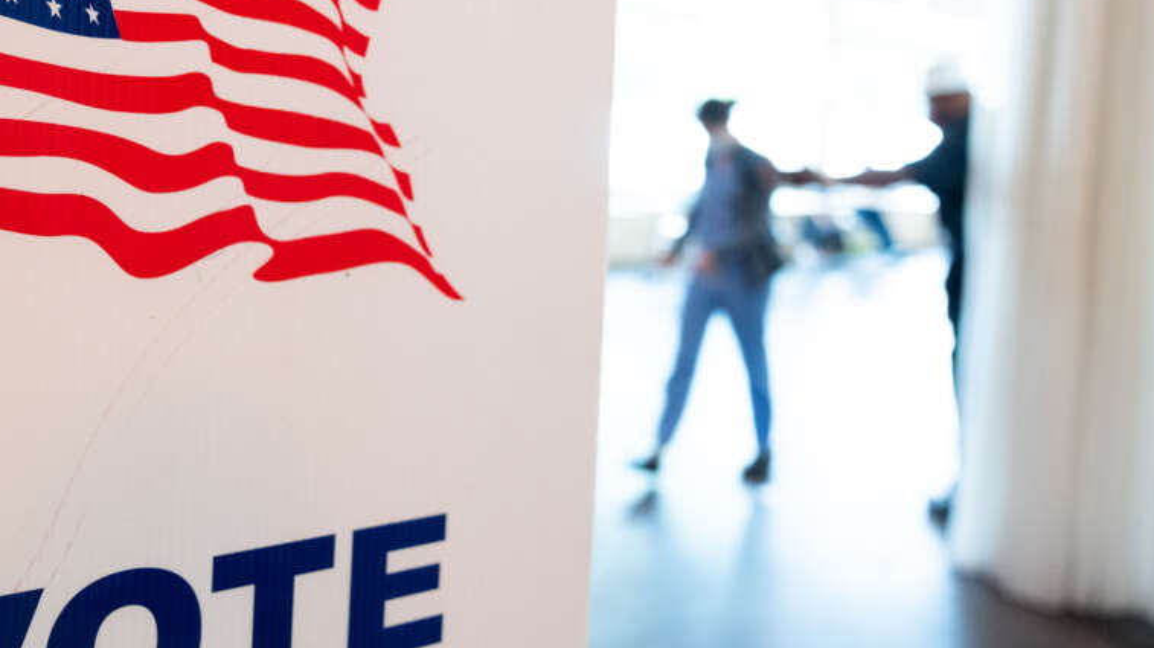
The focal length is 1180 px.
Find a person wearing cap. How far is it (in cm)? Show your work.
Location: (944, 189)
Edges: (936, 63), (944, 519)
Size in pixels = √((944 − 936)² + (519 − 63)²) = 456 px
Actual size ≈ 176.9 cm
Distance from the camera = focal length × actual size ÷ size in pixels = 1180 × 176.9 ÷ 456 = 457.8 cm
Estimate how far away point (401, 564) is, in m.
2.021
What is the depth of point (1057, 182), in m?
4.057
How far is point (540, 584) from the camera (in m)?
2.122
